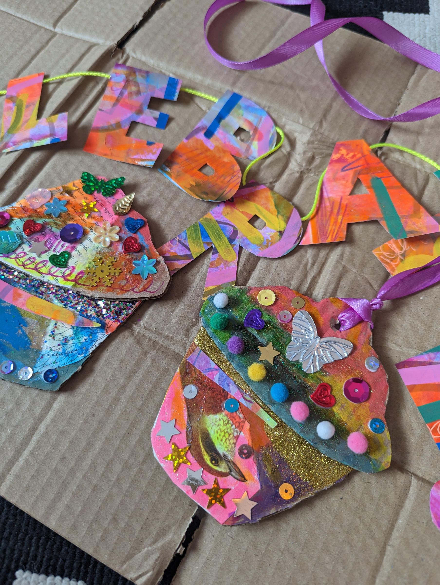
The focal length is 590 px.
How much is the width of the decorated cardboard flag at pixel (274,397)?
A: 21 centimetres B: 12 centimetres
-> B
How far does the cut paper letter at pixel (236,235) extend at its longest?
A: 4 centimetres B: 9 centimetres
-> B
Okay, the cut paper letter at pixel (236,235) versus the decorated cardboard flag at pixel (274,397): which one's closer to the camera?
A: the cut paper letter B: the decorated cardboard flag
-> B
